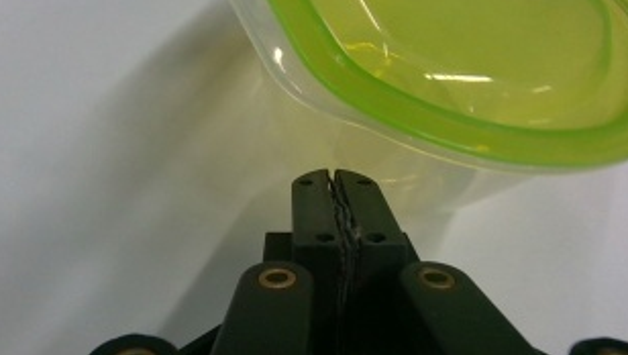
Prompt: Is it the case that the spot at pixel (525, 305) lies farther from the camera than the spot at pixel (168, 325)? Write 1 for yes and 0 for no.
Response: 1

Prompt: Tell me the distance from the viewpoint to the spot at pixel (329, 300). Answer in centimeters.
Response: The distance from the camera to the spot at pixel (329, 300) is 8 centimeters.

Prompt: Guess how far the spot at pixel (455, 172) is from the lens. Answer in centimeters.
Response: The spot at pixel (455, 172) is at a depth of 14 centimeters.

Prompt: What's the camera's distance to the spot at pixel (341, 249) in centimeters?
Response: The spot at pixel (341, 249) appears at a camera distance of 8 centimeters.

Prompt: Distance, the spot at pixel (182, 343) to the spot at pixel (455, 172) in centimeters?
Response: The distance separating the spot at pixel (182, 343) and the spot at pixel (455, 172) is roughly 9 centimeters.

